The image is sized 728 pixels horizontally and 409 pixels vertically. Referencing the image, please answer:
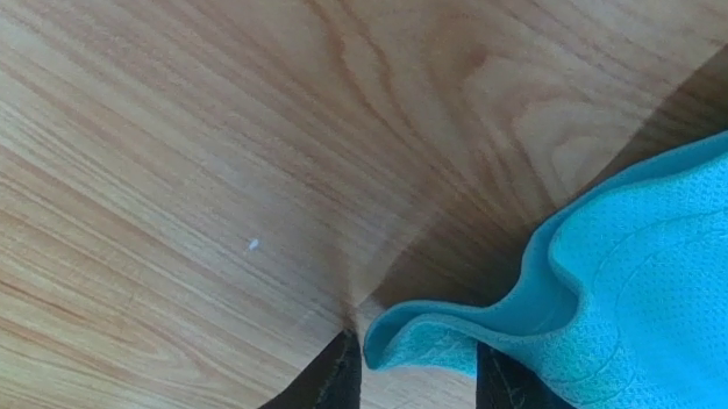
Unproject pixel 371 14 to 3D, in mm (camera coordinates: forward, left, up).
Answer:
(101, -1, 25)

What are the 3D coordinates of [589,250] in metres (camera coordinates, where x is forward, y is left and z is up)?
(0.122, -0.037, -0.008)

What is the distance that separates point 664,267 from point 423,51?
0.06m

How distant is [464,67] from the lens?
107 millimetres

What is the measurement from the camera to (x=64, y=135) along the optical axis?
113mm

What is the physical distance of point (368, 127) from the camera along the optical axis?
0.373 ft

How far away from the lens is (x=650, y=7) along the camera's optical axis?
100 millimetres

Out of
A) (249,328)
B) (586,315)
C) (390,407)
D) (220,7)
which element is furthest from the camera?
(390,407)

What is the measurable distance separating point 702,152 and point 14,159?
10.3 cm

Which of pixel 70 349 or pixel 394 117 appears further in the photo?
pixel 70 349

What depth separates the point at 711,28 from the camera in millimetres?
103

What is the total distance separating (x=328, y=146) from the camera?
11.6 centimetres

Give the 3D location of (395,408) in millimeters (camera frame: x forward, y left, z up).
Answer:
(167, -7, -46)

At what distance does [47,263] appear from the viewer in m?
0.13

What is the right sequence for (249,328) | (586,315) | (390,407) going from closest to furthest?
1. (586,315)
2. (249,328)
3. (390,407)

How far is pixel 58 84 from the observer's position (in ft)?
0.35

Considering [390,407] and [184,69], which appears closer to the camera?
[184,69]

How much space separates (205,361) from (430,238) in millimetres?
55

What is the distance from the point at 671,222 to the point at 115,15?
8.7 cm

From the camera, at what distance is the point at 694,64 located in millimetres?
107

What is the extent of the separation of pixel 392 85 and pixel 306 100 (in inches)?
0.49
